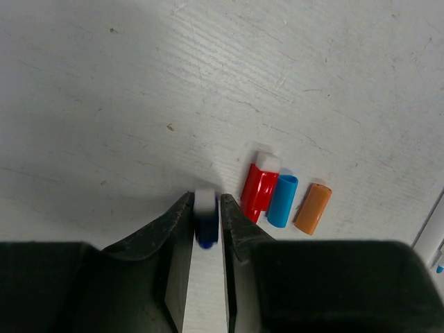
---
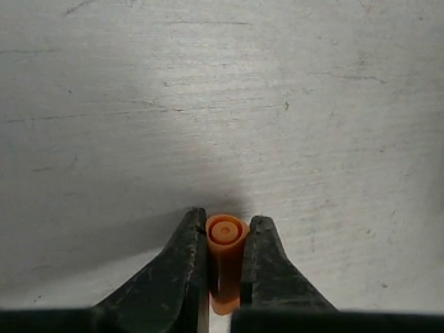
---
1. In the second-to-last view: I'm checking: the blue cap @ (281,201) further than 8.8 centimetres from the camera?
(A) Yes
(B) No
A
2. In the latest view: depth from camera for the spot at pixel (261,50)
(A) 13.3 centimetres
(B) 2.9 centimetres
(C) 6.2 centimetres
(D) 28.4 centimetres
A
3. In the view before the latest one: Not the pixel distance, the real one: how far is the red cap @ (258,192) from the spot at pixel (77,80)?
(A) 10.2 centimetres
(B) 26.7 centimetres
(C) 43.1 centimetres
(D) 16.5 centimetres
A
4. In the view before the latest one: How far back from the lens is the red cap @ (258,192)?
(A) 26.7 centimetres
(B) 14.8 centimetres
B
